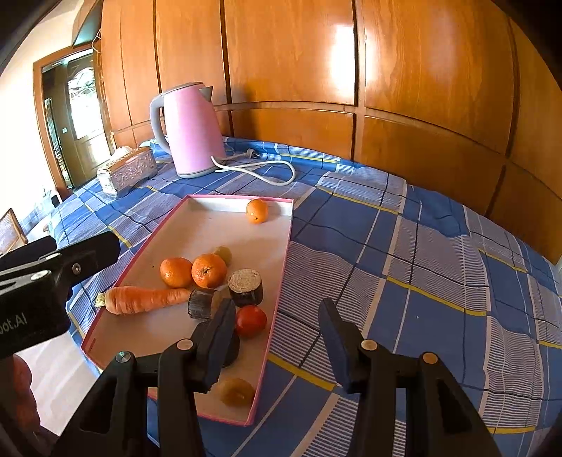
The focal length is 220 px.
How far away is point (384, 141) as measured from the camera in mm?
410

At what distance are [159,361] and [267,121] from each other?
60.2 cm

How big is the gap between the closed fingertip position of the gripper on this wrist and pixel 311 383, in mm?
90

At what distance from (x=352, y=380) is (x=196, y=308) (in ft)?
0.533

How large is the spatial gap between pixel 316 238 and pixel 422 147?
0.345 meters

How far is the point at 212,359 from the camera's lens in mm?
73

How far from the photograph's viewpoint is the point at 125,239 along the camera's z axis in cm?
31.9

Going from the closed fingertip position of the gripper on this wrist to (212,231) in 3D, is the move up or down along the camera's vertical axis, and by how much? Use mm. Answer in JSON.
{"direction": "up", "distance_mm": 57}

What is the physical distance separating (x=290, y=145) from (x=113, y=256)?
0.540 m

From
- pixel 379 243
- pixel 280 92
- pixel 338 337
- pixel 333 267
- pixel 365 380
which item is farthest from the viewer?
pixel 280 92

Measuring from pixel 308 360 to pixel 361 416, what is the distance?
13.9 cm

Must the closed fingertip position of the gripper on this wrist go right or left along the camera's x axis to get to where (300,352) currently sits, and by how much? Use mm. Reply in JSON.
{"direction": "right", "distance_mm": 21}

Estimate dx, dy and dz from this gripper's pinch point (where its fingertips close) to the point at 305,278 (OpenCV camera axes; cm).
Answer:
(3.3, 0.2, 12.0)

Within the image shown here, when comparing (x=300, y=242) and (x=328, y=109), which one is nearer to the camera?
(x=300, y=242)

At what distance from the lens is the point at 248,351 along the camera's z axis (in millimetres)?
179

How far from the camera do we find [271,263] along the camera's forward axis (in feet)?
0.863

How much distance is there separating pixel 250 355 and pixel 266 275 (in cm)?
9.7

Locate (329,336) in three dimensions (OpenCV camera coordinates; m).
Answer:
(0.025, 0.042, 0.091)

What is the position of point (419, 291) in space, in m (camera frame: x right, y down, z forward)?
(0.179, 0.058, 0.223)

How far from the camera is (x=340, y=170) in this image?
1.610 ft

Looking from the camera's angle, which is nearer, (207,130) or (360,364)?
(360,364)

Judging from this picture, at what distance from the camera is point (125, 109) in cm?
79.8

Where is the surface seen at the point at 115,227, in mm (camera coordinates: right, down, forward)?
(-337, -37, 360)

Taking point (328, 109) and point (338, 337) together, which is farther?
point (328, 109)

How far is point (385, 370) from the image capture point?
5.9 centimetres

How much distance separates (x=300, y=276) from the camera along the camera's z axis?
9.91 inches

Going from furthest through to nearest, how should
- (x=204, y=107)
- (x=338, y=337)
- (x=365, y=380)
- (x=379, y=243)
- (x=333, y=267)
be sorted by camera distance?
(x=204, y=107) > (x=379, y=243) > (x=333, y=267) > (x=338, y=337) > (x=365, y=380)
